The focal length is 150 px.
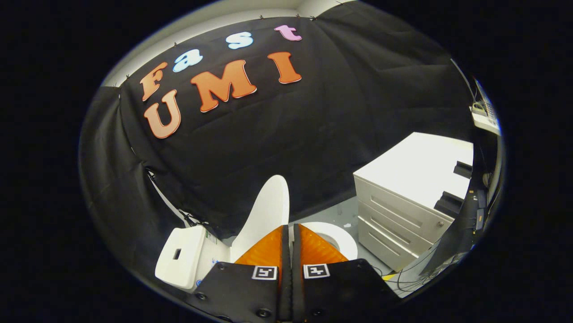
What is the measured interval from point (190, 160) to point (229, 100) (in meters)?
0.546

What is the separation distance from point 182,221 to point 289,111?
148.6 cm

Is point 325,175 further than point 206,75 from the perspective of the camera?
Yes

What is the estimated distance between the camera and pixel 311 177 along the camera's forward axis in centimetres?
115.8

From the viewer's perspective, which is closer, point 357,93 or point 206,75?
point 206,75

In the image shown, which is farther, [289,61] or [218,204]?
[218,204]

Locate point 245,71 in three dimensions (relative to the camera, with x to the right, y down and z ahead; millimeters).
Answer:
(-296, -719, 732)

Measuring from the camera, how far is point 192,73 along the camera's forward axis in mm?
608

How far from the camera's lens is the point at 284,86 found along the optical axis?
845mm

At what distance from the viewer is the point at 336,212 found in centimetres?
118.0

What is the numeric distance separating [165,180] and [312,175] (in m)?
1.267

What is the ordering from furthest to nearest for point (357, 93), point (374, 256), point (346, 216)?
1. point (346, 216)
2. point (357, 93)
3. point (374, 256)

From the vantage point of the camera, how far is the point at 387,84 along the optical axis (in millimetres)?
725

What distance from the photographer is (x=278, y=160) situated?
1038 mm

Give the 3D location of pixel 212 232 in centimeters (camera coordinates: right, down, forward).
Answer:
(-80.7, 76.9, 121.7)

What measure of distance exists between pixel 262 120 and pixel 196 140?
1.568 feet

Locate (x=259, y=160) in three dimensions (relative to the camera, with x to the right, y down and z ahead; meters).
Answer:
(-0.219, -0.053, 1.007)

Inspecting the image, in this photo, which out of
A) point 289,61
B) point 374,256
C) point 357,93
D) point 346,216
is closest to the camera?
point 374,256

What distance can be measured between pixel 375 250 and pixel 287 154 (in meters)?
0.893

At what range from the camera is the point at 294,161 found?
106.9 cm

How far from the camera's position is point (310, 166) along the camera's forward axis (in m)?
1.113

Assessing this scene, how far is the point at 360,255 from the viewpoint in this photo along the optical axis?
660 millimetres

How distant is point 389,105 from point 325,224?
1040 millimetres
